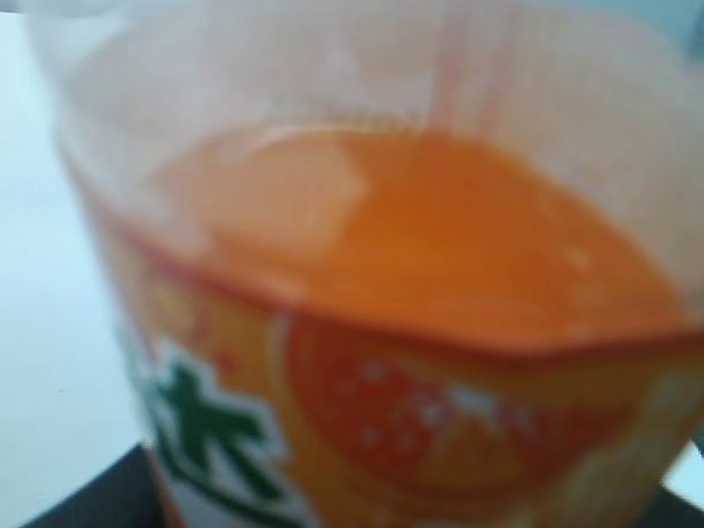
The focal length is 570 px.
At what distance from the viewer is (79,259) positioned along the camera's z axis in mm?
264

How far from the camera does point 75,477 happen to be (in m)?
0.182

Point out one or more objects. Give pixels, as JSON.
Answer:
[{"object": "bottle", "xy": [385, 337]}]

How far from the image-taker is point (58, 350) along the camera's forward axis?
22.1 centimetres

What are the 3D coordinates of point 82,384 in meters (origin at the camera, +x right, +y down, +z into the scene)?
(-0.098, 0.044, 0.210)

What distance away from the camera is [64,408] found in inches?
7.94

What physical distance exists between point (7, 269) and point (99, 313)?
0.177 feet

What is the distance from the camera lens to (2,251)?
10.38 inches

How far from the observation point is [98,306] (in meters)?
0.242

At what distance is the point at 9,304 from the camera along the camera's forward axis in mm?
239

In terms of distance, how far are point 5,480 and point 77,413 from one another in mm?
29

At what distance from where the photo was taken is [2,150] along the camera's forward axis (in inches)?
13.11

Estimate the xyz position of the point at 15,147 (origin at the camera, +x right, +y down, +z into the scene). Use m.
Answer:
(-0.198, -0.069, 0.338)

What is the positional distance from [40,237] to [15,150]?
93 mm

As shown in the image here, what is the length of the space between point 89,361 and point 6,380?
2.7 centimetres
